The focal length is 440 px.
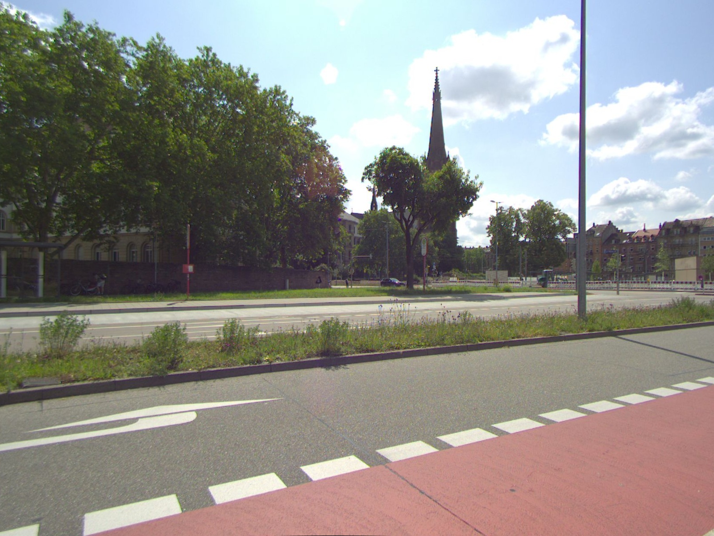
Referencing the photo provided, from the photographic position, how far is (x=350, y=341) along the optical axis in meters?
7.84

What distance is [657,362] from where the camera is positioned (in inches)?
294

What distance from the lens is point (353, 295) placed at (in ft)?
80.0

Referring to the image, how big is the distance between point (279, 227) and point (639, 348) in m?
40.1

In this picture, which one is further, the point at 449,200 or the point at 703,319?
the point at 449,200

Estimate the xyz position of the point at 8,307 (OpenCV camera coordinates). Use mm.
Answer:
(-12626, 1371, 15343)

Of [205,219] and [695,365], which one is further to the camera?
[205,219]

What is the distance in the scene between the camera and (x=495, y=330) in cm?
927

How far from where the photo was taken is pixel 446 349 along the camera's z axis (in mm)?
8083

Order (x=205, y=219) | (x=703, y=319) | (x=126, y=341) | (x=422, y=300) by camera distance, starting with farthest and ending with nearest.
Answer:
1. (x=205, y=219)
2. (x=422, y=300)
3. (x=703, y=319)
4. (x=126, y=341)

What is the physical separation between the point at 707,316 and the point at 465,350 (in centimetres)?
1071

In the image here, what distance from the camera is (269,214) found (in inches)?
1796

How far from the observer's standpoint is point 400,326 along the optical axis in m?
9.05

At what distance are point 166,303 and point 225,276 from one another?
2183 centimetres

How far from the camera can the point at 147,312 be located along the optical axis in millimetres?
16149

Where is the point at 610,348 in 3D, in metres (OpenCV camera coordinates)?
(4.87, 1.48, 8.70)

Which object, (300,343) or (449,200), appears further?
(449,200)

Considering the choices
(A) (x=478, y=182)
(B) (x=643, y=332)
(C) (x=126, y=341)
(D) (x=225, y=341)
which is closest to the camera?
(D) (x=225, y=341)

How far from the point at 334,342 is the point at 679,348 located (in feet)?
22.8

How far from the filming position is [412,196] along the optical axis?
3481cm

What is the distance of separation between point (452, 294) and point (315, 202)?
23.3 m

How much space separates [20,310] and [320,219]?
126 feet

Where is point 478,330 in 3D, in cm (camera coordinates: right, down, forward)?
(249, 123, 918)
